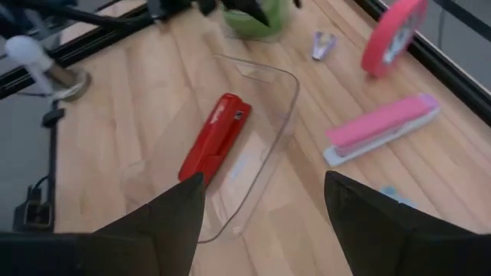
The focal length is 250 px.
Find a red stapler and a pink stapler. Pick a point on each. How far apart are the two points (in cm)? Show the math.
Red stapler: at (216, 138), depth ~ 39.6 cm
Pink stapler: at (381, 126), depth ~ 32.2 cm
Difference across the image ~ 22.3 cm
Depth difference = 39.6 - 32.2 = 7.4 cm
Distance = sqrt(difference across the image**2 + depth difference**2) = sqrt(22.3**2 + 7.4**2) = 23.5 cm
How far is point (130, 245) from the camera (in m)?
0.047
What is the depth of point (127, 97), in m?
0.566
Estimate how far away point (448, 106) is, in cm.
37.8
